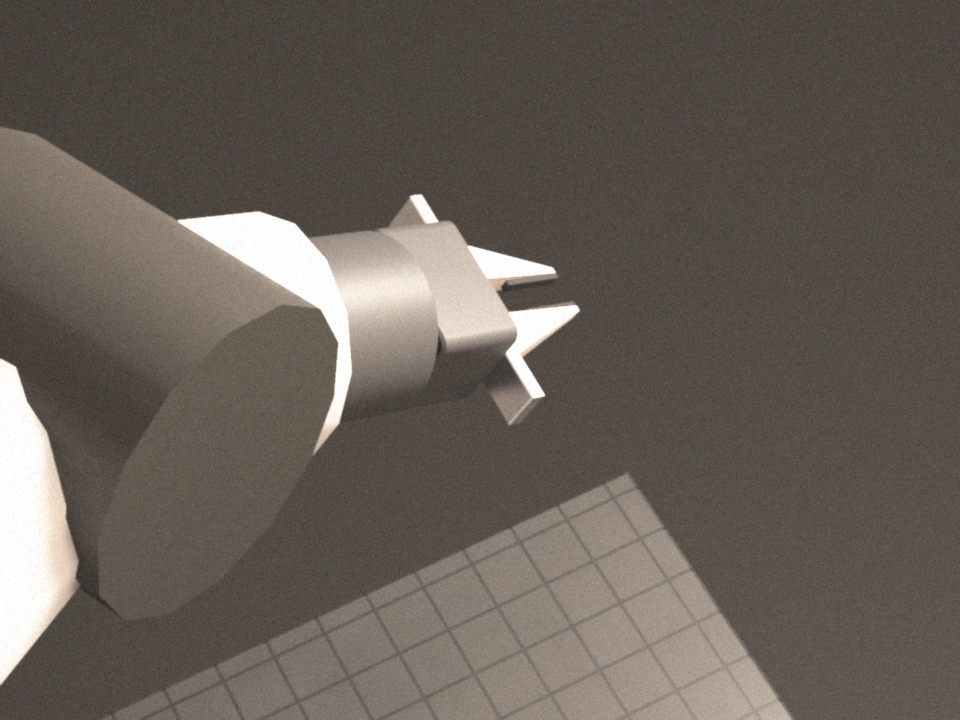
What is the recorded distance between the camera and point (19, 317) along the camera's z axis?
1.909 feet

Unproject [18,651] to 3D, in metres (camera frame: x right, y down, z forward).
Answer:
(-0.122, 0.077, 0.577)

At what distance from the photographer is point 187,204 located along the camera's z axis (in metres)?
2.083

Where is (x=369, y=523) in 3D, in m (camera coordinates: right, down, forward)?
(-0.095, 0.141, 1.873)

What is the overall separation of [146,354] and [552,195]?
152.5 cm

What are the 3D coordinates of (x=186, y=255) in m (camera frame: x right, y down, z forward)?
(-0.081, -0.029, 0.600)

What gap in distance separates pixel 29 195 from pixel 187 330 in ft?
0.225

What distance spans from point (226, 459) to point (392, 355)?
0.084 m

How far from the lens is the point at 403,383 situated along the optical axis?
0.685 metres

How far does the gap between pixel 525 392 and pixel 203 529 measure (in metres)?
0.138

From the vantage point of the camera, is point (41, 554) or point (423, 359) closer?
point (41, 554)

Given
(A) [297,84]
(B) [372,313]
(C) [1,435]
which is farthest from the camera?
(A) [297,84]

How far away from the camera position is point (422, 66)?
85.82 inches

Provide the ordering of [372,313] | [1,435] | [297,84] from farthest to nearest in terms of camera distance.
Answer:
[297,84]
[372,313]
[1,435]

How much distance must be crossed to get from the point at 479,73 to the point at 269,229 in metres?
1.540

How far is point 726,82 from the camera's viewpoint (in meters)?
2.158

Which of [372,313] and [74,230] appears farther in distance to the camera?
[372,313]

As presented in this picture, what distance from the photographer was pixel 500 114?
7.022 feet

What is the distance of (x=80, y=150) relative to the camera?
6.974ft

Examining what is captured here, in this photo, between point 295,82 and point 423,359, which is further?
point 295,82

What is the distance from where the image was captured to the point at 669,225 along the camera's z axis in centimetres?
205.5

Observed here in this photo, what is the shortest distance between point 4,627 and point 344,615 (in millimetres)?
463

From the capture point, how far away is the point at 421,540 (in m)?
1.862
